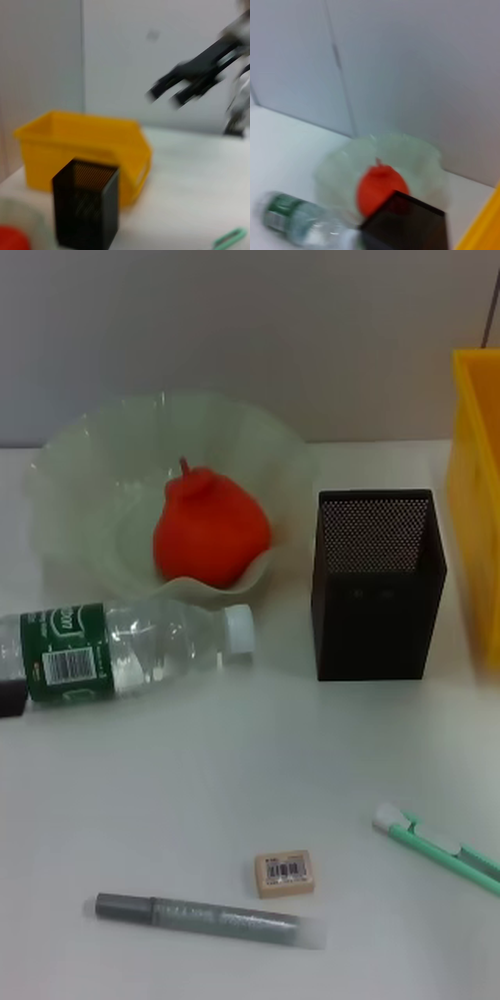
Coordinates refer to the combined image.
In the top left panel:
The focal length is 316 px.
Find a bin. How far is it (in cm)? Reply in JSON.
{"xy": [83, 151], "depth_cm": 50.7}
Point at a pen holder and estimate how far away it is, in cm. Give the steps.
Pixel: (86, 208)
Edges: (53, 204), (118, 204)
Apparent span = 118 - 53 = 65 px
Actual span ≈ 9.0 cm
Distance from the camera = focal length · actual span / apparent span = 316 · 9.0 / 65 = 43.8 cm
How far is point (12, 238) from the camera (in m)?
0.386
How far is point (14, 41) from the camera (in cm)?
59.4
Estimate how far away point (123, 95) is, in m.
0.933
